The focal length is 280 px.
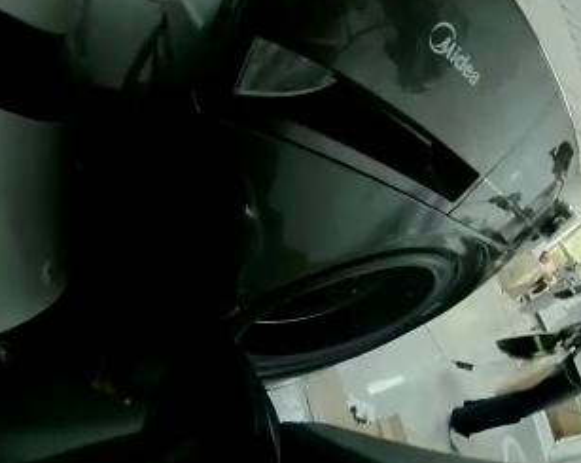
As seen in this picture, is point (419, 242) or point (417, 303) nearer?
point (419, 242)

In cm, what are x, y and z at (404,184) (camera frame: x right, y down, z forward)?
(8.0, -3.4, 20.2)

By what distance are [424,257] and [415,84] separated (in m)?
0.217

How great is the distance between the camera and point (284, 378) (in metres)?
0.580

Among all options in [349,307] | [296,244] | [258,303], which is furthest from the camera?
[349,307]

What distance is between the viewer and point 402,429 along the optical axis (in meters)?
1.194

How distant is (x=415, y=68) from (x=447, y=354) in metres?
2.395

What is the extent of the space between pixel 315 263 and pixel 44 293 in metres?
0.459

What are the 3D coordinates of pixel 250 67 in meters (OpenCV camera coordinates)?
(-0.016, -0.075, 0.123)

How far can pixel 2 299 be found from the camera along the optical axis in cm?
28.6

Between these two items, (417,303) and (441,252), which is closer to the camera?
(441,252)

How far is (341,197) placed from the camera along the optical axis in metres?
0.196

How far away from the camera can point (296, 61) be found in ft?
0.410

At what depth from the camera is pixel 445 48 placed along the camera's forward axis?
0.132 meters

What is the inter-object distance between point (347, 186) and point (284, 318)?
45.5 cm

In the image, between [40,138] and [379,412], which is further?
[379,412]

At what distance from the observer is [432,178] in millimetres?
205

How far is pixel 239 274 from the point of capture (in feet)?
0.754

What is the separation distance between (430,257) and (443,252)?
16 millimetres

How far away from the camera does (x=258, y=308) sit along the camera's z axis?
0.278 meters

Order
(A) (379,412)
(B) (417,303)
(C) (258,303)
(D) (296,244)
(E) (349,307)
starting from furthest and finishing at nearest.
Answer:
1. (A) (379,412)
2. (E) (349,307)
3. (B) (417,303)
4. (C) (258,303)
5. (D) (296,244)

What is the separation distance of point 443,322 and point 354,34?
8.468 feet

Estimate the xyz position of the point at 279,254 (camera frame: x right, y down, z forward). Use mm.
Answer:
(-9, 17, 222)
